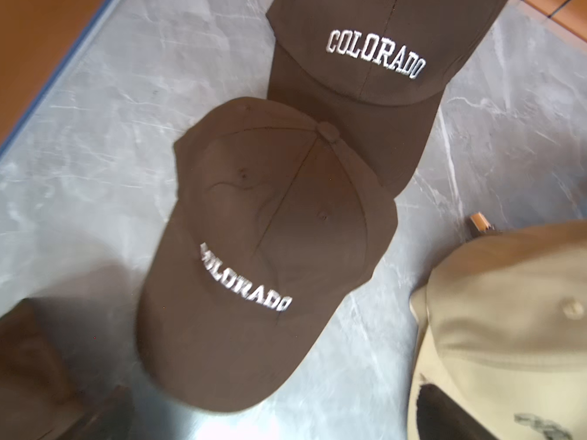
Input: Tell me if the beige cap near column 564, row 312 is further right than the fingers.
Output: Yes
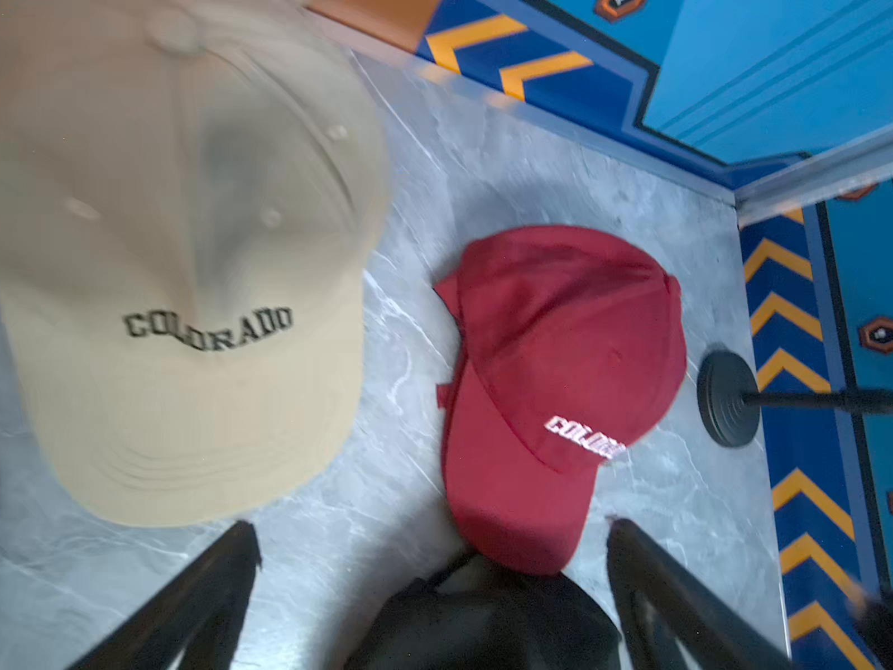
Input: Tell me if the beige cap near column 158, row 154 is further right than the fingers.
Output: No
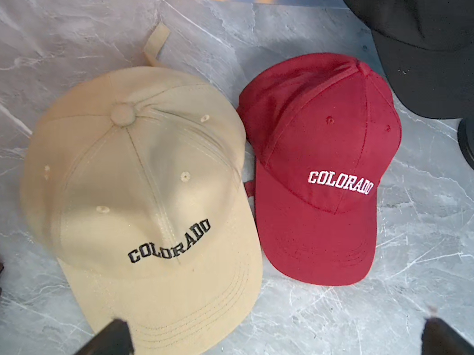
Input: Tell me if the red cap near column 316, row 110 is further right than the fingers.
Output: Yes
